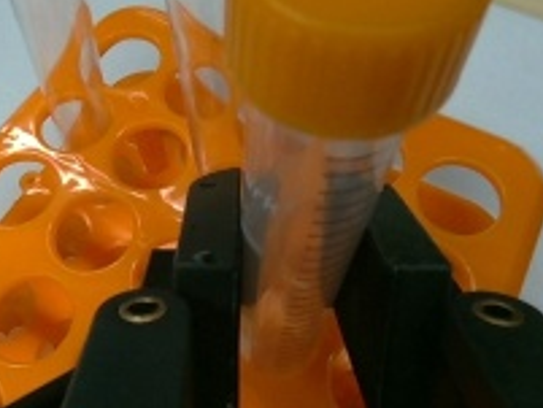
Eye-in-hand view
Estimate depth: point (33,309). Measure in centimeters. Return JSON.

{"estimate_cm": 12.2}

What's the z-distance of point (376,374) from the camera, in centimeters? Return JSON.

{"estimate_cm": 7.7}

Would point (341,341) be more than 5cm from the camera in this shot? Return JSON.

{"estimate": true}

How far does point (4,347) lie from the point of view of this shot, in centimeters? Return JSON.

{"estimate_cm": 11.7}

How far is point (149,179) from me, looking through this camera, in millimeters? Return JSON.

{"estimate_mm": 138}

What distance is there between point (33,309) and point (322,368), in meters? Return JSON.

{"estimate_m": 0.065}

